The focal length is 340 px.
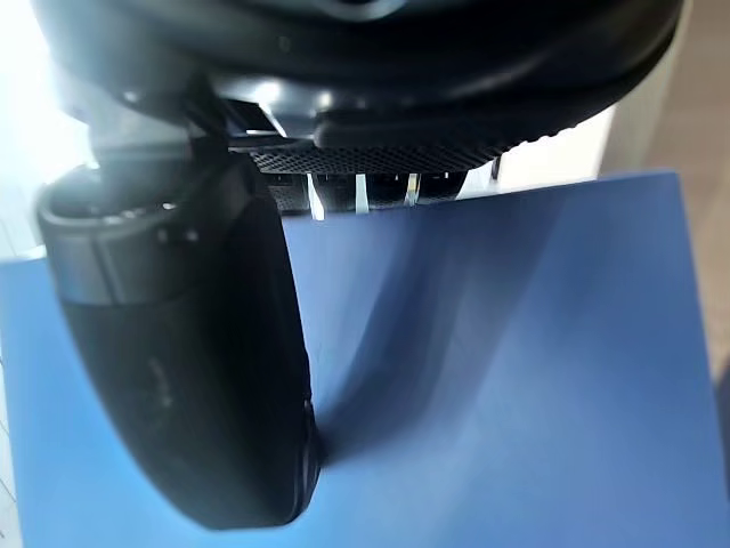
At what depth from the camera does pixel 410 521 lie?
0.097 meters

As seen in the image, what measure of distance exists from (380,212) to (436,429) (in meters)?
0.067

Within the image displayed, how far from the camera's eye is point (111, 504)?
5.07 inches

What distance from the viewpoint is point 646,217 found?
10.5cm

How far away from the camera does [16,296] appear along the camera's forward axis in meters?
0.133

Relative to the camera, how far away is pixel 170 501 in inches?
2.80

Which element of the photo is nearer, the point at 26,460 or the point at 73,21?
the point at 73,21

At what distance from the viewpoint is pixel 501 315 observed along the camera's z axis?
102mm

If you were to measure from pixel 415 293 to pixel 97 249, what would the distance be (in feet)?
0.257

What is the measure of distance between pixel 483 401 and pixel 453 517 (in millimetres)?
33

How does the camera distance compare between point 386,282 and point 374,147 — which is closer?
point 374,147

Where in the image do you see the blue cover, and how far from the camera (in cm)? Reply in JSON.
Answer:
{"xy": [512, 377], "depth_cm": 10.0}

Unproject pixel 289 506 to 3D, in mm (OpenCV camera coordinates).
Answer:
(-19, 55, 82)

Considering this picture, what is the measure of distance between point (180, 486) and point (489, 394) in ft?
0.260

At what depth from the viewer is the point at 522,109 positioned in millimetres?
61

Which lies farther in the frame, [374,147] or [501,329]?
[501,329]

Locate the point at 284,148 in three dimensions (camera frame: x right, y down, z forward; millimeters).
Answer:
(-18, -26, 71)

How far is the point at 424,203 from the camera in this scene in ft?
0.352
